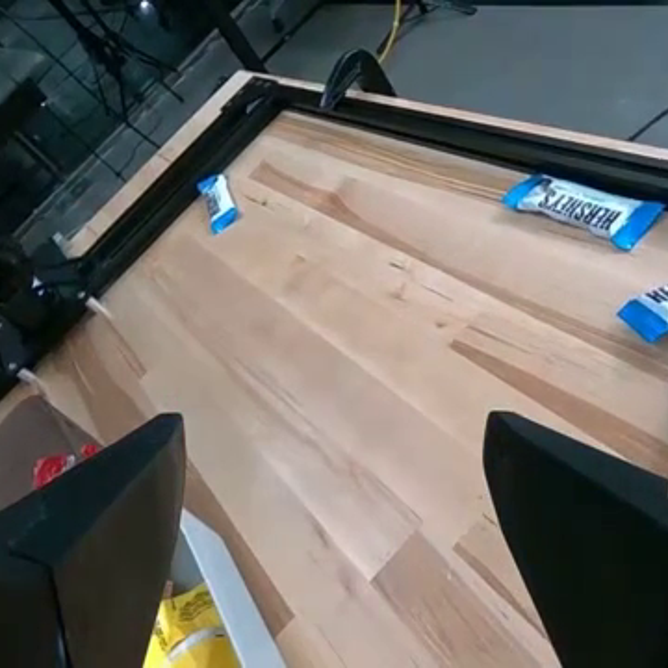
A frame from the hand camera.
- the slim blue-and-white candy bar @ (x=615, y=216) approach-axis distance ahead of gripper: 0.265 m.
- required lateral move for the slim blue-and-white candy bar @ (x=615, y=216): Right.
